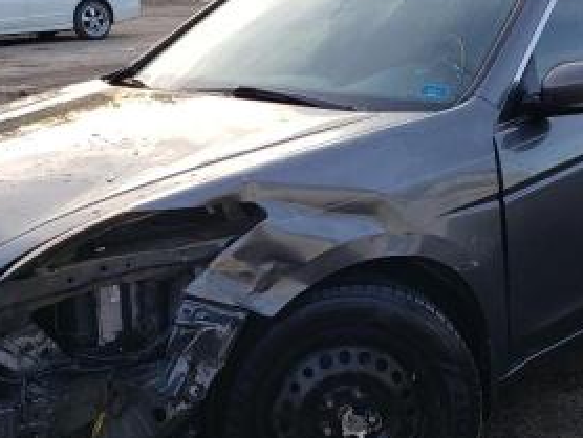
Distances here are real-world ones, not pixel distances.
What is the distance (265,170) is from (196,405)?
2.12 feet

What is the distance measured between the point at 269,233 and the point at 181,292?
0.27m

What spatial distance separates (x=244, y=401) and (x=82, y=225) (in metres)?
0.61

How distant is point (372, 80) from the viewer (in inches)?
141

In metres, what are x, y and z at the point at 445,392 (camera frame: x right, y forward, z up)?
(0.44, 3.09, -0.50)

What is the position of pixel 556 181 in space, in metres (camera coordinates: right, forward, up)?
(0.85, 3.44, 0.12)

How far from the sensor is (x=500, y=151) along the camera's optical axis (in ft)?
10.8

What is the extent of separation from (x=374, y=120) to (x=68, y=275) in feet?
3.57

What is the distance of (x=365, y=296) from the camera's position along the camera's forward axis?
293 centimetres

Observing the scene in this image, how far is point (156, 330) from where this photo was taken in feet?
9.12

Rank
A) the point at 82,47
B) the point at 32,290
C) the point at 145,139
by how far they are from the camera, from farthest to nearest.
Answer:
1. the point at 82,47
2. the point at 145,139
3. the point at 32,290

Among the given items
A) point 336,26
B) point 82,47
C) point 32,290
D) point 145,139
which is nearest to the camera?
point 32,290

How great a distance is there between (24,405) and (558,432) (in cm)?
196

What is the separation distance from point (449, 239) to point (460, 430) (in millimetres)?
559

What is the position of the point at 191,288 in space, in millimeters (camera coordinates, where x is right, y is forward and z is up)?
(-246, 2707, -172)

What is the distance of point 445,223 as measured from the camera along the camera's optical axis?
311 cm

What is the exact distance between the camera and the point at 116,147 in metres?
3.25

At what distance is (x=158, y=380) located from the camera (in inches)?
105

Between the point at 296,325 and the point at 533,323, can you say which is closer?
the point at 296,325

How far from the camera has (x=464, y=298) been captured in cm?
323

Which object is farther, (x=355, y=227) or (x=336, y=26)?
(x=336, y=26)

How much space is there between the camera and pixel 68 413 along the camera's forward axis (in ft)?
8.60

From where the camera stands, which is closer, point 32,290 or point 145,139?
point 32,290
